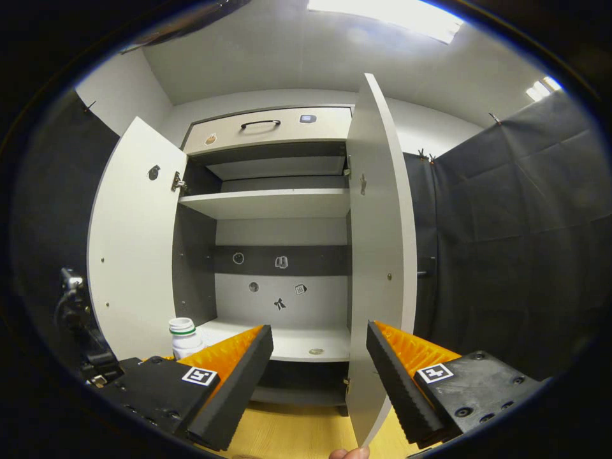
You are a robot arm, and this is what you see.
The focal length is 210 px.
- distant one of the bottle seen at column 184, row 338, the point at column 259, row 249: The point at column 259, row 249.
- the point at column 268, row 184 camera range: 77.5 centimeters.
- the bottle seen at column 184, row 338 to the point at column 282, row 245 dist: 53.4 centimeters.
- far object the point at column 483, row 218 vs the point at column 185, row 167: The point at column 483, row 218.
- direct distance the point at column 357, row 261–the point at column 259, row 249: 45.7 centimeters.
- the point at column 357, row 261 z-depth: 37.9 centimeters.
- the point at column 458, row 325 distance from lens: 75.2 centimeters.
